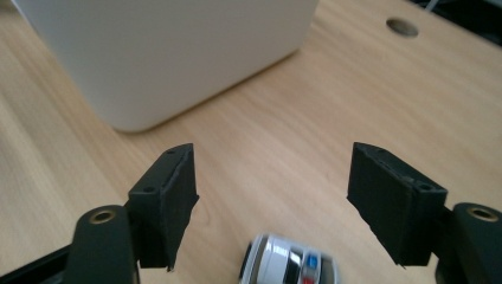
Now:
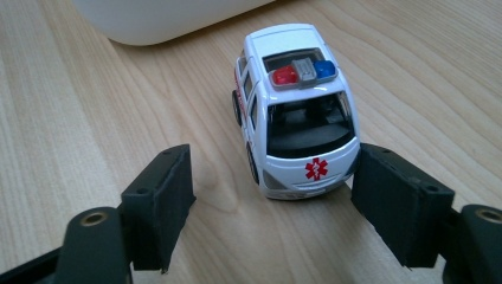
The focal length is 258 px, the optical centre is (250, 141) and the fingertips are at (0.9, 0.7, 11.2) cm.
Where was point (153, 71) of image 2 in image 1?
[146, 147]
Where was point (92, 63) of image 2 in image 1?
[103, 144]
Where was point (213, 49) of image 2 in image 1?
[184, 130]
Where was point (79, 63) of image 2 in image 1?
[94, 145]
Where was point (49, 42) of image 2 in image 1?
[67, 131]
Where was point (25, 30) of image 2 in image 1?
[47, 124]
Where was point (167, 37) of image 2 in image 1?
[157, 119]
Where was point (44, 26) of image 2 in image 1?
[60, 119]
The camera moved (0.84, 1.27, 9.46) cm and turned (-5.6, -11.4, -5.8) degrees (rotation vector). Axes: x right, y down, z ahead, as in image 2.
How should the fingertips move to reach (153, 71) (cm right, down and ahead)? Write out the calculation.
In image 1: (146, 147)
Lens distortion: small
Corrected for the turn = (146, 147) rotated by (5.6, 11.4, 5.8) degrees = (203, 115)
Shift in x = 203 - 153 = 50 px
Pixels from centre = 203 - 250 = -47 px
Depth = (focal length * move right - pixels from centre * move ahead) / shift = (258 * 0.84 - (-47) * 9.46) / 50 = (216.72 - (-444.62)) / 50 = 661.34 / 50 = 13.2 cm
Right of the camera = (x - centre x) * depth / focal length = (153 - 250) * 13.2 / 258 = -5.0 cm
Down from the camera = (y - centre y) * depth / focal length = (71 - 141) * 13.2 / 258 = -3.6 cm
Offset = (right, down, depth) - fingertips = (-5.0, -3.6, 13.2) - (0.9, 0.7, 11.2) = (-5.9, -4.3, 2.0) cm
Between the fingers? no
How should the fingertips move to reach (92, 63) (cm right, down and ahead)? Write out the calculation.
In image 1: (103, 144)
Lens distortion: small
Corrected for the turn = (103, 144) rotated by (5.6, 11.4, 5.8) degrees = (166, 108)
Shift in x = 166 - 92 = 74 px
Pixels from centre = 166 - 250 = -84 px
Depth = (focal length * move right - pixels from centre * move ahead) / shift = (258 * 0.84 - (-84) * 9.46) / 74 = (216.72 - (-794.64)) / 74 = 1011.36 / 74 = 13.7 cm
Right of the camera = (x - centre x) * depth / focal length = (92 - 250) * 13.7 / 258 = -8.4 cm
Down from the camera = (y - centre y) * depth / focal length = (63 - 141) * 13.7 / 258 = -4.1 cm
Offset = (right, down, depth) - fingertips = (-8.4, -4.1, 13.7) - (0.9, 0.7, 11.2) = (-9.3, -4.8, 2.5) cm
Between the fingers? no
